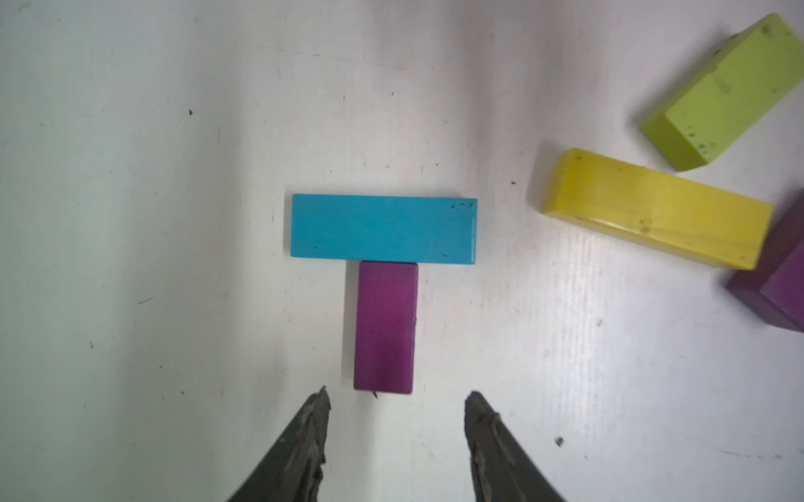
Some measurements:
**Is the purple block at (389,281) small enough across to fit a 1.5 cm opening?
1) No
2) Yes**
1) No

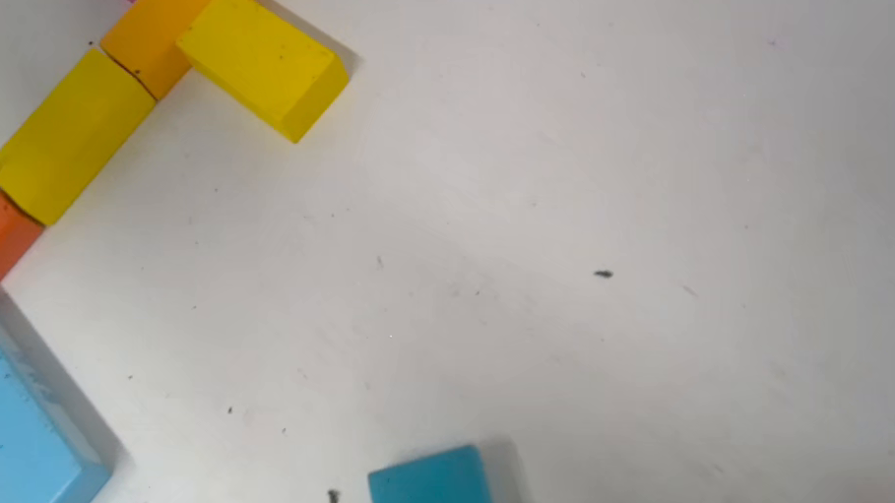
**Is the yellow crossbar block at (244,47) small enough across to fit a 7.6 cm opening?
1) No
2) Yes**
2) Yes

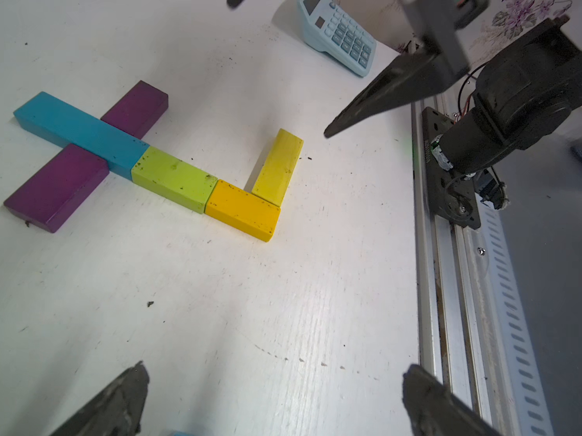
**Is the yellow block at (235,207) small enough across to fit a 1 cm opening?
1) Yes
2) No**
2) No

